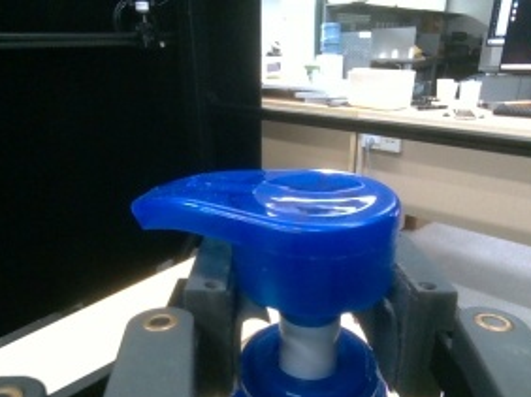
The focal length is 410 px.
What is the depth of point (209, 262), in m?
0.082
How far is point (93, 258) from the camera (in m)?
1.473
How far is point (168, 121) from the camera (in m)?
1.530
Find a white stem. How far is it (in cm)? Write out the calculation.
Pixel: (307, 347)
Endpoints: (280, 345), (333, 350)
Span in pixels = sqrt((333 - 280)^2 + (350 - 345)^2) = 53 px
True span: about 1.0 cm
Distance from the camera = focal length * true span / span in pixels = 410 * 1.0 / 53 = 7.7 cm
